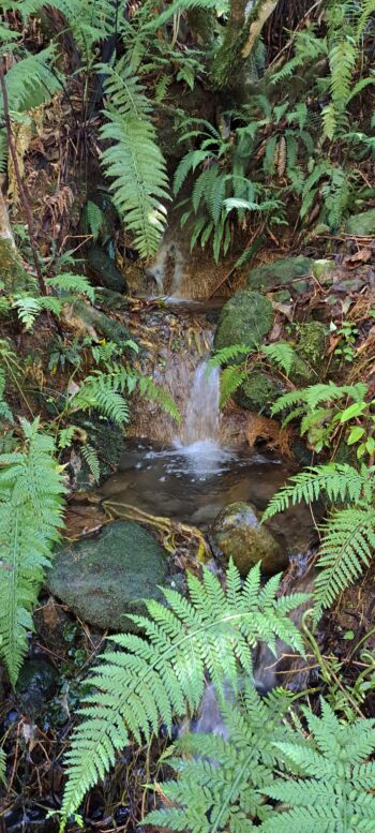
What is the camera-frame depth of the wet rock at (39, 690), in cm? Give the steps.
Edges: (46, 657), (26, 715)
Physical span across the line of sight ≈ 29.7 cm
Span in pixels = √((46 - 26)² + (715 - 657)²) = 61 px
Focal length ≈ 510 px
Depth = focal length · physical span / span in pixels = 510 · 29.7 / 61 = 248.3 cm
